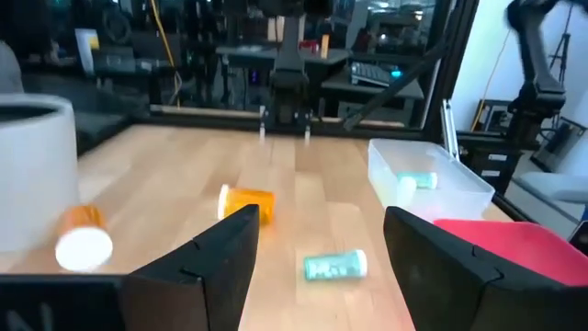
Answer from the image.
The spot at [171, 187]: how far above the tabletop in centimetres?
0.0 centimeters
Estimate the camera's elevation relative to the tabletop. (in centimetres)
23.6 centimeters
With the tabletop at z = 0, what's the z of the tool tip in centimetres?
17.3 centimeters
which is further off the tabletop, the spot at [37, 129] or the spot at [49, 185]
The spot at [37, 129]
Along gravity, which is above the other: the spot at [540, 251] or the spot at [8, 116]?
The spot at [8, 116]
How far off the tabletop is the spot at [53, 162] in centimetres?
9.5 centimeters
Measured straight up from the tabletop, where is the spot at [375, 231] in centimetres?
0.0 centimeters
